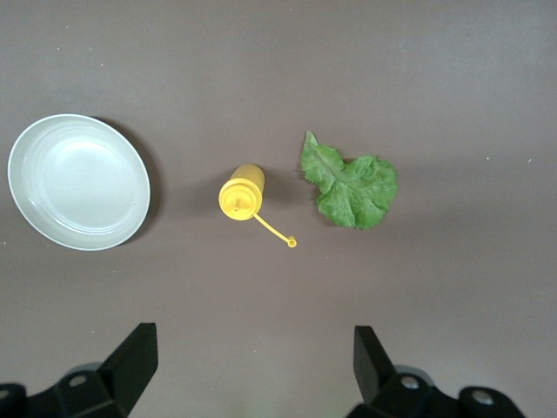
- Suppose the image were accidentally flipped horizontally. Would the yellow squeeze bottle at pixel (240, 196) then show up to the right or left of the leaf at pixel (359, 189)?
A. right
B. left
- A
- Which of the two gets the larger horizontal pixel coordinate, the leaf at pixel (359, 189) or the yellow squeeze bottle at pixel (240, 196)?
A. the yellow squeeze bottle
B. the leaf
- B
